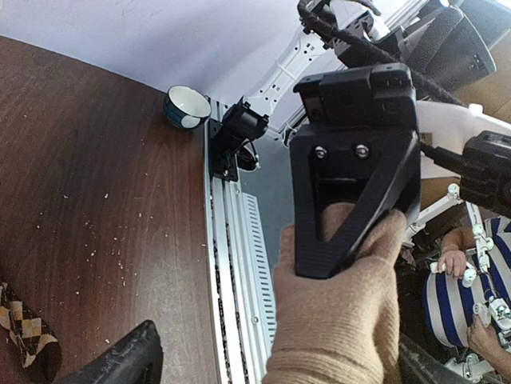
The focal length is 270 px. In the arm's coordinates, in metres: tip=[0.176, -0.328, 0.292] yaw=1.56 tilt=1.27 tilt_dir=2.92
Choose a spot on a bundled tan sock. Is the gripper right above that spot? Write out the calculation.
Bundled tan sock: pixel (338, 335)
Where the gripper would land: (265, 340)
Error right in the image ≈ 0.001 m
Error up in the image ≈ -0.007 m
Image right, in the arm's axes = (cos(yaw), sin(yaw)) = (cos(1.56), sin(1.56)) = (0.011, 1.000)
Image up, in the arm's axes = (-sin(yaw), cos(yaw)) = (-1.000, 0.011)
Move = error right × image right + error up × image up = 0.001 × (0.011, 1.000) + (-0.007) × (-1.000, 0.011) = (0.007, 0.001) m
New position = tip + move = (0.176, -0.328) + (0.007, 0.001) = (0.183, -0.327) m
Distance to move = √(0.007² + 0.001²) = 0.007 m
Lined up (within 0.02 m)? 0.007 < 0.02, so yes
